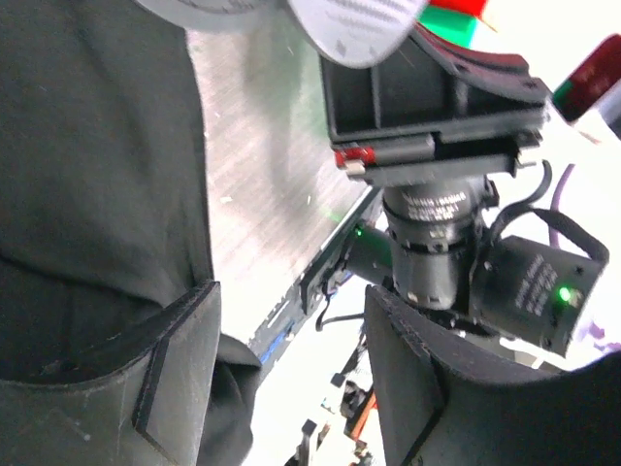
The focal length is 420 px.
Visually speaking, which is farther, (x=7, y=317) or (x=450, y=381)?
(x=7, y=317)

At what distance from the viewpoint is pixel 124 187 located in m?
0.157

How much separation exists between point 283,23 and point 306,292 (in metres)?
0.285

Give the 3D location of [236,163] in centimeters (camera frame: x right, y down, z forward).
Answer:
(-4.3, -4.0, 24.4)

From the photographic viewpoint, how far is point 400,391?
0.309 ft

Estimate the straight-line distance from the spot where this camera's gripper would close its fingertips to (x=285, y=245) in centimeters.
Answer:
21.8

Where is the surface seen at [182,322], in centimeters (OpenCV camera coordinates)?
(-3.0, 2.1, 9.7)

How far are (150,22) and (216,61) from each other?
5.9 cm

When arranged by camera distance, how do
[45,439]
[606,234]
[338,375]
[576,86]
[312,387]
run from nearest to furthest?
[45,439], [576,86], [606,234], [312,387], [338,375]

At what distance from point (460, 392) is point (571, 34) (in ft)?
1.985

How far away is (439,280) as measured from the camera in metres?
0.262

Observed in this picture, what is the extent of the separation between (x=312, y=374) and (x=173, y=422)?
0.634 meters

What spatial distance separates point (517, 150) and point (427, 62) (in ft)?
0.191

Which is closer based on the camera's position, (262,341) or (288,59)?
(288,59)

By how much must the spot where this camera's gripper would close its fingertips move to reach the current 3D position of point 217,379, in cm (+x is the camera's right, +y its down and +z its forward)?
(-3.4, 4.6, 3.6)

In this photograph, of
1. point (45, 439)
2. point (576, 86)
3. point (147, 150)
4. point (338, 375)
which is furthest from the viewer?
point (338, 375)

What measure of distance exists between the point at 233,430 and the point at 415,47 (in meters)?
0.186

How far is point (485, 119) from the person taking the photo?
0.198 m

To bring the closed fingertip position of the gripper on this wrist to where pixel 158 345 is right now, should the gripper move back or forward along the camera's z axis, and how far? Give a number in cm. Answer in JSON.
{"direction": "back", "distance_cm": 6.6}

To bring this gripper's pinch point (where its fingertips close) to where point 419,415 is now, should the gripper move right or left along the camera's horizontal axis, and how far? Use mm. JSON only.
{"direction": "right", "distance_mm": 28}

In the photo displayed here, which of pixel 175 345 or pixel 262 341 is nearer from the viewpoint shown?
pixel 175 345

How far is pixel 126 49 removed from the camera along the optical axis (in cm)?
13.4

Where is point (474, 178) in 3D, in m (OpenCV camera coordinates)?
(0.089, -0.030, 0.230)

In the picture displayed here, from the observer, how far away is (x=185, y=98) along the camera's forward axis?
165 mm

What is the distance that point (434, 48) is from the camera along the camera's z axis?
0.614ft

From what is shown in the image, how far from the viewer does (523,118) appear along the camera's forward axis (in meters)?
0.197

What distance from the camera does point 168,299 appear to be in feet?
0.517
